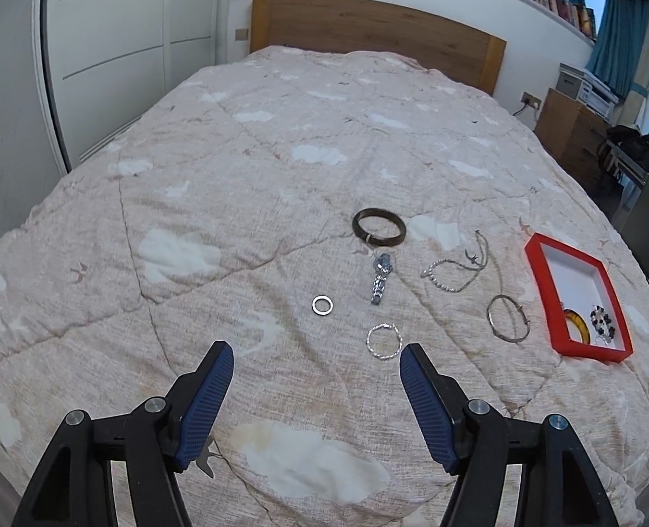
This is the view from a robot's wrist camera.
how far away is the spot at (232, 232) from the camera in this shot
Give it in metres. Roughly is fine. 0.35 m.
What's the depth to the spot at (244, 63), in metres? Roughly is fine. 1.08 m.
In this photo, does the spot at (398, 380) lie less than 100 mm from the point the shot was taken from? No.
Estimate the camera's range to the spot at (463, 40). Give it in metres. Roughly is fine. 1.26 m.
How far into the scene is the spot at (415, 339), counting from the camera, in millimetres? 296 mm.
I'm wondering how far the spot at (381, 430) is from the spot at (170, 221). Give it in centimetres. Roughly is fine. 34 cm.
